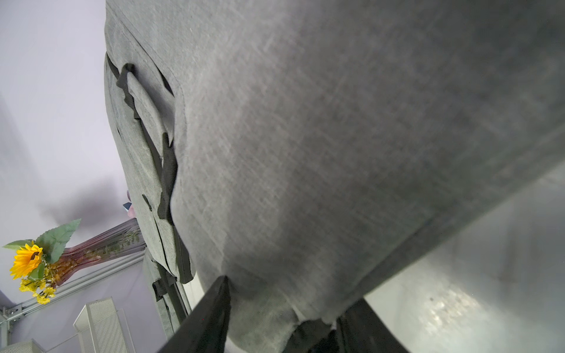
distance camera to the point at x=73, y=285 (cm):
71
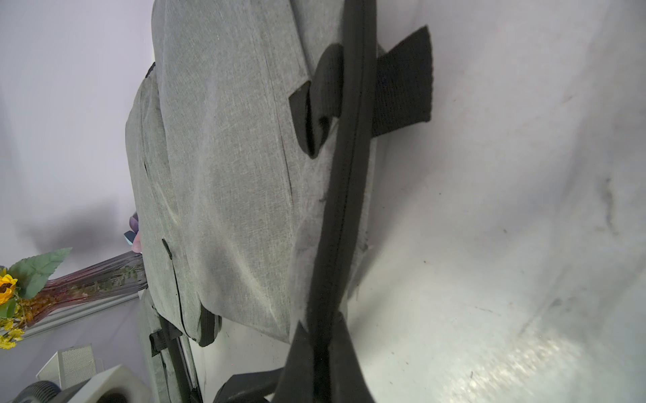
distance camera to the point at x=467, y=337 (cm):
12
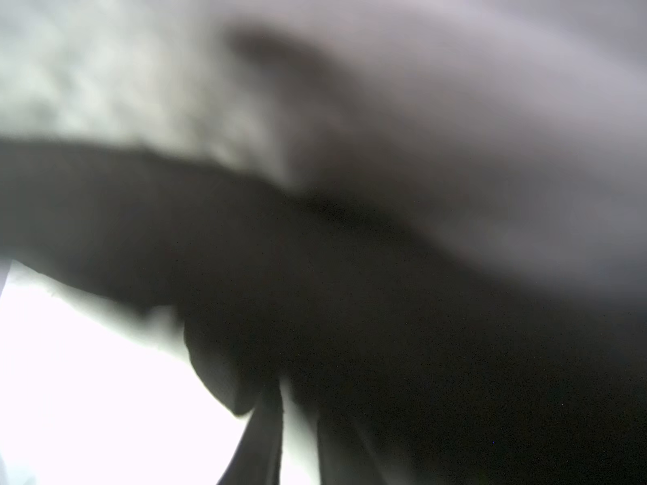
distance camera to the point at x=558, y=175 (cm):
8
